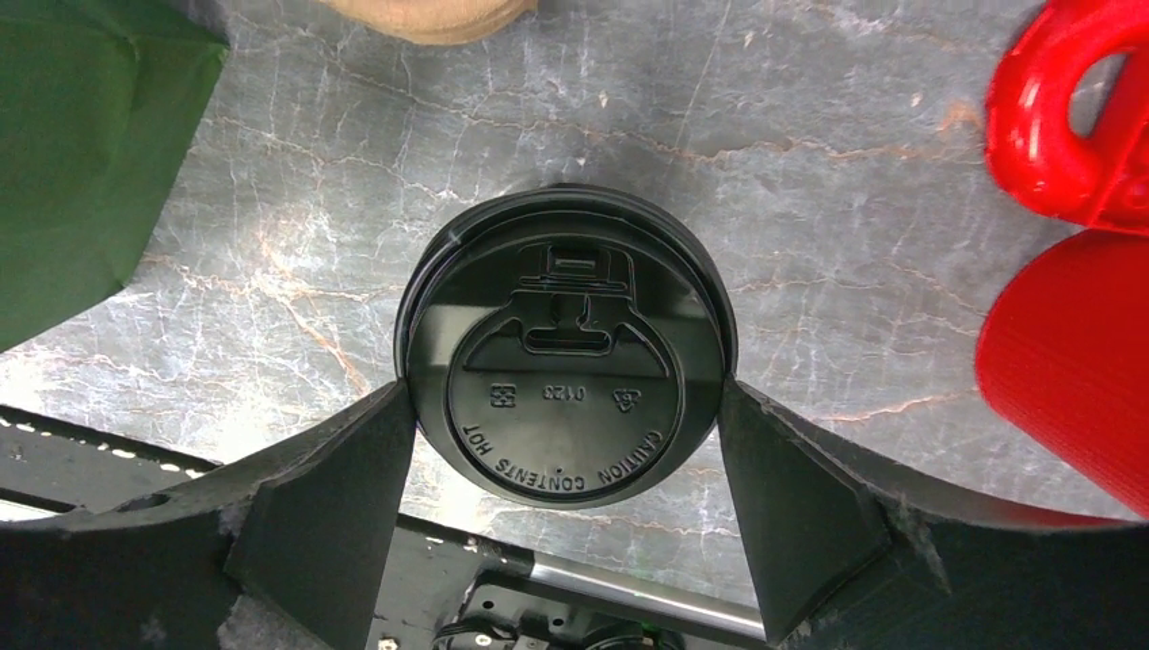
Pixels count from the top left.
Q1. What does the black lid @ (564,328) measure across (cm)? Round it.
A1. 8 centimetres

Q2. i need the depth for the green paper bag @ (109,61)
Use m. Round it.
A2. 0.15 metres

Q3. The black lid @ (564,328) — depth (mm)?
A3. 137 millimetres

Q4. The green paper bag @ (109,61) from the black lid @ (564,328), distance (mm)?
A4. 140 millimetres

